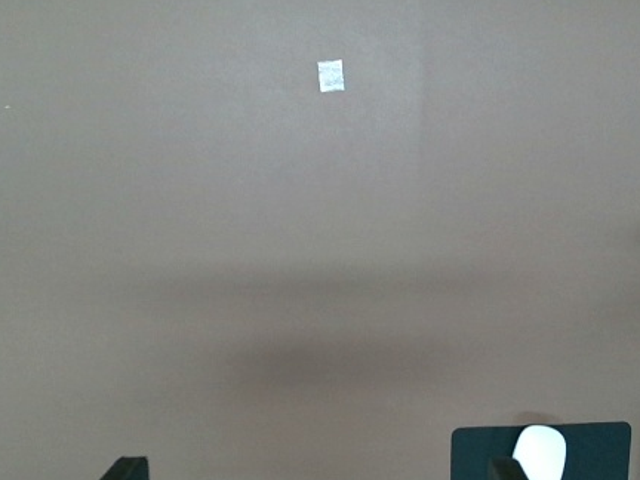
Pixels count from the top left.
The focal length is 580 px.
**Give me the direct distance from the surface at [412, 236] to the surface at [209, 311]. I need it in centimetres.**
The distance is about 23.0 centimetres.

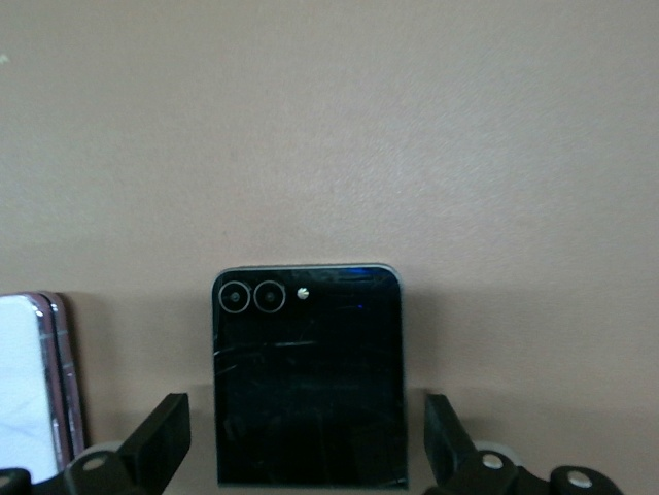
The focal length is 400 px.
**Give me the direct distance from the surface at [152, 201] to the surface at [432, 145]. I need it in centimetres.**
The distance is about 11.4 centimetres.

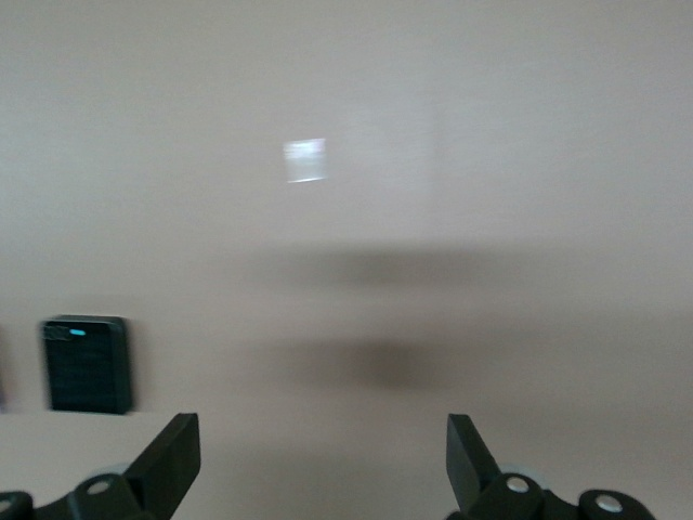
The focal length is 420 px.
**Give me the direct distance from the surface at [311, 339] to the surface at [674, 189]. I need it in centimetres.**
The distance is about 28.0 centimetres.

